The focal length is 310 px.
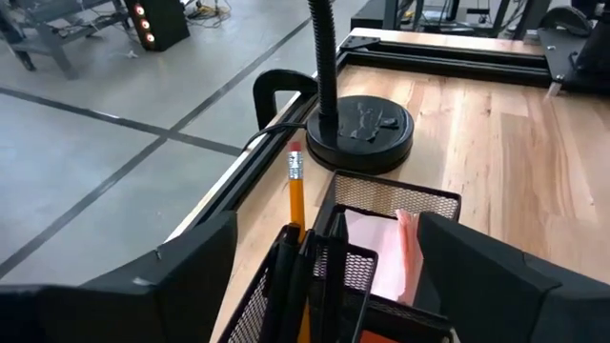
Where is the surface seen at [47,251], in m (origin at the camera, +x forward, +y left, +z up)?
(1.373, 1.170, -0.346)

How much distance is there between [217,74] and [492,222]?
104.95 inches

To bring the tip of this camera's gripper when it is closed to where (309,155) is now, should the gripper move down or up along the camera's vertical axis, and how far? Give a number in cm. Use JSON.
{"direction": "up", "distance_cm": 4.1}

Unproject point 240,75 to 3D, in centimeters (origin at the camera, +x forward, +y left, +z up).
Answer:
(257.4, 55.5, 82.3)

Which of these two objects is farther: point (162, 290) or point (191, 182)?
point (191, 182)

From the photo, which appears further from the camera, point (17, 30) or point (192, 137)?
point (17, 30)

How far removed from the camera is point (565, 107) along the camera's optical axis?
408 mm

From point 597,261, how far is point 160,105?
2.50 metres

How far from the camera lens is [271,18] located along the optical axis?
11.811 ft

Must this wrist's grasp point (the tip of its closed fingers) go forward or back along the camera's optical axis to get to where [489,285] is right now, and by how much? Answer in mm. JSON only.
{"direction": "back", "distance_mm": 37}

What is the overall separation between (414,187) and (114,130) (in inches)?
91.73

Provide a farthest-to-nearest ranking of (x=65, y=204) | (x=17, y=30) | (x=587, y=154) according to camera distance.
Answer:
(x=17, y=30) > (x=65, y=204) > (x=587, y=154)

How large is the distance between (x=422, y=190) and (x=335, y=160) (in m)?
0.11

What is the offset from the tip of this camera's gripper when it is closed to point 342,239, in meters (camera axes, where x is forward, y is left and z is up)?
(0.040, -0.007, -0.012)

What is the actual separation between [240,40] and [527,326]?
11.423 ft

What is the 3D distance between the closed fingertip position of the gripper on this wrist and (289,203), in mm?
207

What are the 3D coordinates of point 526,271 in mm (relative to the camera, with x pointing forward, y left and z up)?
(65, -46, -21)

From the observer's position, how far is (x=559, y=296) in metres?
0.06

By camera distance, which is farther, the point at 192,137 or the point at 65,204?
the point at 192,137

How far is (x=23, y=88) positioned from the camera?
2651mm

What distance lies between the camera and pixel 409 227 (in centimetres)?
24.0

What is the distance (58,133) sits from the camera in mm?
2095

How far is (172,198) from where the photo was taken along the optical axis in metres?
1.56

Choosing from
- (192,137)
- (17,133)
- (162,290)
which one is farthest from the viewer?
(17,133)

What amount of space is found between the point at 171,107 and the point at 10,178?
3.317 ft

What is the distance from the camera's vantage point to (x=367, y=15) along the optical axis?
6.003 ft

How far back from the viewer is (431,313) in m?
0.18
